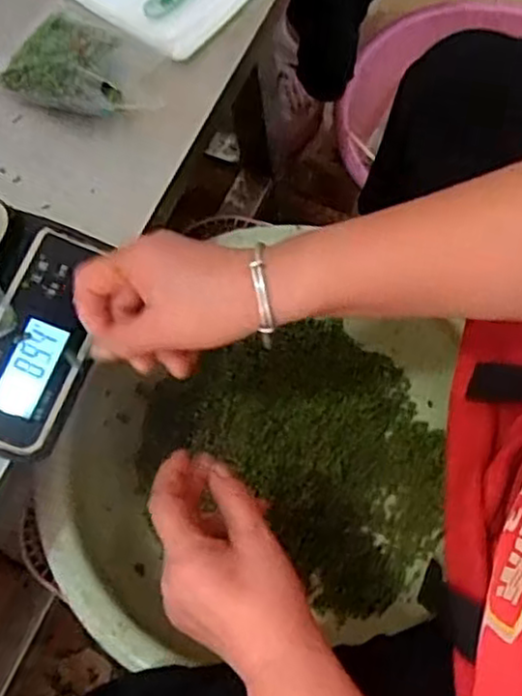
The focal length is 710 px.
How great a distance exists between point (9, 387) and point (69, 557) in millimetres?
166

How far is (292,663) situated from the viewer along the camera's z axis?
365 mm

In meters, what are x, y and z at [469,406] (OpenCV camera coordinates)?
(0.164, 0.046, 0.543)

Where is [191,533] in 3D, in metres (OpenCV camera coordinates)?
(-0.036, 0.101, 0.395)

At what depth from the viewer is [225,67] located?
0.56 m

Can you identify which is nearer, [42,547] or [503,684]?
[503,684]

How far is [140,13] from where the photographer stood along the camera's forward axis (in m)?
0.58

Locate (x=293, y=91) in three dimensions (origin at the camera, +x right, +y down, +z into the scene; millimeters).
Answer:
(49, -361, 997)

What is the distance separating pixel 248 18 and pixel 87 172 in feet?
0.58

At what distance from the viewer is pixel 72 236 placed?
48.9 centimetres

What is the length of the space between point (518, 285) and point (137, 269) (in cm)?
20.2

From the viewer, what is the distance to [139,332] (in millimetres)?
402

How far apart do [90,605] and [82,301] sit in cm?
25.3

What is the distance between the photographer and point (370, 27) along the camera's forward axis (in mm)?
1251

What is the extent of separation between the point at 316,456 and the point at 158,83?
0.35 m

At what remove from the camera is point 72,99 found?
0.52 m

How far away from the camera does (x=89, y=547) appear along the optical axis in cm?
57.8

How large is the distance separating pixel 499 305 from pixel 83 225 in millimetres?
300

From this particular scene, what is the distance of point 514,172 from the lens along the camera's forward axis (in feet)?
1.19
